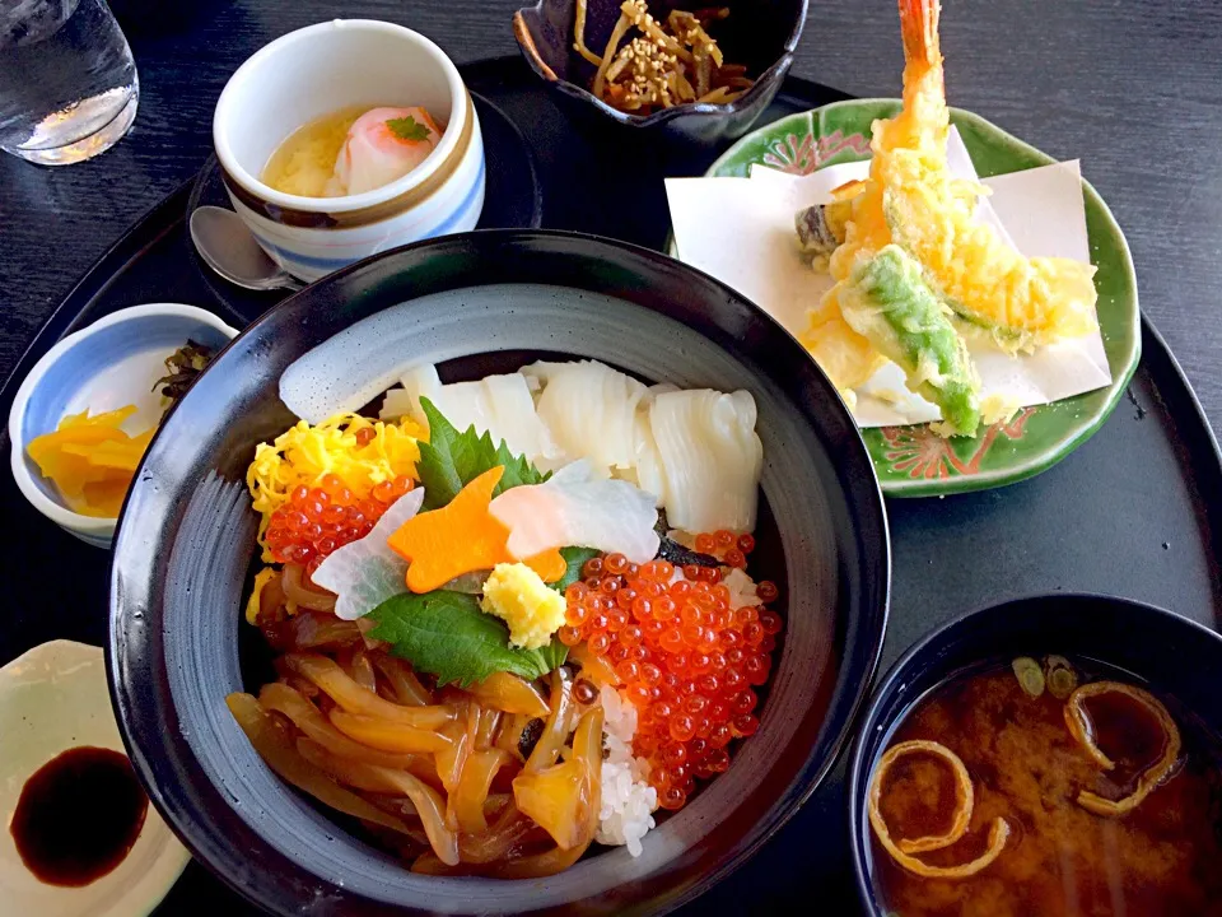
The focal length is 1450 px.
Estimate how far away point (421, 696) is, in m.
0.41
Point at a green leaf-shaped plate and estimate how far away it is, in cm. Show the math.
Location: (1032, 424)
Endpoints: (838, 103), (1063, 455)
Size in the image = √((1063 - 838)² + (455 - 103)²) = 418 px
True size ≈ 14.0 cm
Depth = focal length · true size / size in the image = 1450 · 14.0 / 418 = 48.6 cm
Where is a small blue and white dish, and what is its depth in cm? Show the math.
Location: (101, 387)
Endpoints: (22, 492), (172, 303)
Size in the image = √((172 - 22)² + (492 - 303)²) = 241 px
True size ≈ 8.1 cm
Depth = focal length · true size / size in the image = 1450 · 8.1 / 241 = 48.7 cm
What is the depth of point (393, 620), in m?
0.41
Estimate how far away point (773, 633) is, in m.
0.42
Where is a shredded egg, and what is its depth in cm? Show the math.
Location: (334, 456)
Endpoints: (246, 484), (423, 432)
Size in the image = √((423 - 246)² + (484 - 432)²) = 184 px
True size ≈ 5.5 cm
Depth = focal length · true size / size in the image = 1450 · 5.5 / 184 = 43.3 cm
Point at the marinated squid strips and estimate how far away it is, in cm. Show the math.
Location: (427, 749)
Endpoints: (231, 696), (597, 823)
Size in the image = √((597 - 231)² + (823 - 696)²) = 387 px
True size ≈ 10.9 cm
Depth = focal length · true size / size in the image = 1450 · 10.9 / 387 = 40.8 cm
